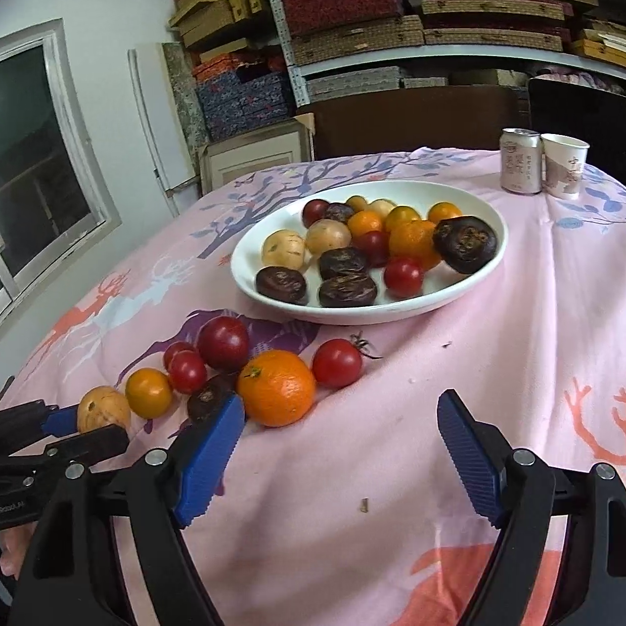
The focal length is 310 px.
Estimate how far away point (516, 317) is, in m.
0.198
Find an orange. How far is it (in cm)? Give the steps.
Location: (276, 386)
Endpoints: (261, 353), (293, 422)
Span in the image = √((293 - 261)² + (422 - 353)²) = 76 px
True span ≈ 4.3 cm
Depth = focal length × true span / span in the image = 310 × 4.3 / 76 = 17.5 cm
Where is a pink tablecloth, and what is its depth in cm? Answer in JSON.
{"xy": [592, 322], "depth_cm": 16.9}
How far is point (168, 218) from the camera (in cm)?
134.2
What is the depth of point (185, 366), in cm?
18.9
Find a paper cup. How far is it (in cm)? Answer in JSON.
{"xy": [563, 165], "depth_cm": 30.4}
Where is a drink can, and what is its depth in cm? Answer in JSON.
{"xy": [520, 162], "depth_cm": 33.8}
